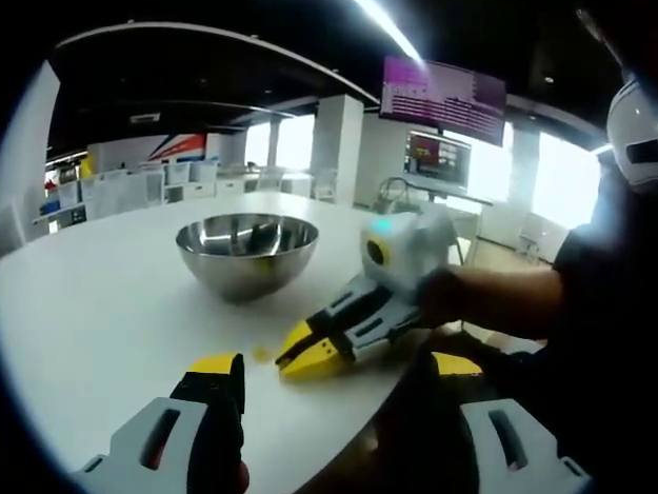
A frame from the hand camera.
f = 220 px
Compute the depth of point column 318, row 150 in camera coordinates.
1: 113.0 in 2: 174.6 in 3: 47.4 in 4: 73.2 in
2
i need the depth for point column 417, row 349
1: 18.3 in 2: 38.8 in 3: 8.7 in 4: 4.1 in
3
Estimate how far point column 417, row 349 lies from point column 318, row 150 in the physical scene.
1: 407.8 in 2: 39.4 in 3: 187.1 in 4: 85.9 in
3
Relative to the camera, is point column 284, row 70 farther off than point column 225, row 198?
1: No 2: Yes
2
